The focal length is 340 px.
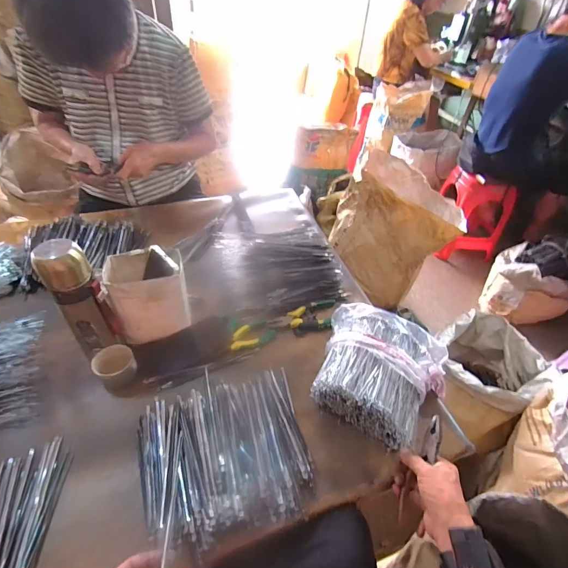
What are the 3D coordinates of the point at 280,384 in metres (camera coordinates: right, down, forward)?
(-0.005, 0.176, 0.593)

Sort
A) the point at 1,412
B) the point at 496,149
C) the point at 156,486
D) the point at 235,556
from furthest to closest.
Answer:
the point at 496,149, the point at 1,412, the point at 156,486, the point at 235,556

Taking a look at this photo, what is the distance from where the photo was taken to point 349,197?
1252 mm

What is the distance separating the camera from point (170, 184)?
1.062 metres

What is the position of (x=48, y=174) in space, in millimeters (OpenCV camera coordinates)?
(-950, -445, 1420)

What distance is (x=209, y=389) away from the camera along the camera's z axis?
582 millimetres

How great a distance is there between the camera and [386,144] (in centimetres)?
217.9

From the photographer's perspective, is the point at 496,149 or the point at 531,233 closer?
the point at 496,149

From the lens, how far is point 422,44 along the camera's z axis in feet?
6.939

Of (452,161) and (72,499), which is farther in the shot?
(452,161)

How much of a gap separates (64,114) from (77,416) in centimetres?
81.0

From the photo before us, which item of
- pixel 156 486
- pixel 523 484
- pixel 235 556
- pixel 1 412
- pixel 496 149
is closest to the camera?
pixel 235 556

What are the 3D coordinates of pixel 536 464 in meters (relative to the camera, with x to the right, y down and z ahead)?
(0.525, 0.375, 0.685)

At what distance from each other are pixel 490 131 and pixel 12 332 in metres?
1.987

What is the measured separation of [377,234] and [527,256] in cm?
90.8

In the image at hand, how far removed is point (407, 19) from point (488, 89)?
31.92 inches

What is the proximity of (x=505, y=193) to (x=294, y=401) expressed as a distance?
5.705 feet

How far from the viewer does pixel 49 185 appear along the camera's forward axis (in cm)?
143.5

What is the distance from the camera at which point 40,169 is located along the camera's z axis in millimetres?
1387

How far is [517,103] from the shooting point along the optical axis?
1.491 m

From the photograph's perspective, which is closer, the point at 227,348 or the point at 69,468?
the point at 69,468

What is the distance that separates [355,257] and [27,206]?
1146mm

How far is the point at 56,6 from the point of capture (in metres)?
0.619
